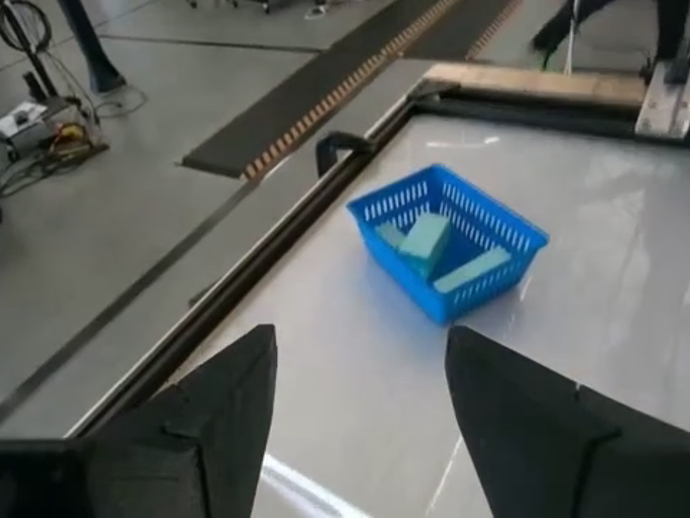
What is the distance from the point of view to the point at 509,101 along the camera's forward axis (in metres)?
0.690

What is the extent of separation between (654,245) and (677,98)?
10.21 inches

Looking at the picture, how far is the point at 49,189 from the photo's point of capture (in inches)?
94.72

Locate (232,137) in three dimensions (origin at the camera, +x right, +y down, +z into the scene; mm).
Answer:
(-619, -661, 2512)

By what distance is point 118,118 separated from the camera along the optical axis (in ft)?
9.567

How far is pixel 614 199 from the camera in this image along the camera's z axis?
1.655 feet

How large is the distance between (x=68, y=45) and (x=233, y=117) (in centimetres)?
184.4

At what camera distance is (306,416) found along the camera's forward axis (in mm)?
367

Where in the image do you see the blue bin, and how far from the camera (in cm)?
(446,241), 47.3 cm

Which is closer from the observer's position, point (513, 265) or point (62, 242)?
point (513, 265)

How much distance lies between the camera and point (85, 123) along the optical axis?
2.895 metres

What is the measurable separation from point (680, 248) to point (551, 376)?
18.00 inches

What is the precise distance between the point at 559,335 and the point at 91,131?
3146 millimetres

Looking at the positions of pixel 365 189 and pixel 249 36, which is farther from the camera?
pixel 249 36

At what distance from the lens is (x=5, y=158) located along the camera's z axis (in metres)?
2.676

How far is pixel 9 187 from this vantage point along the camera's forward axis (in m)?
2.473

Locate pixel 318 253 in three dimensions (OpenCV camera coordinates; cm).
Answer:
(-3.0, -0.5, 50.5)

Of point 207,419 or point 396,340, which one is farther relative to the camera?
point 396,340
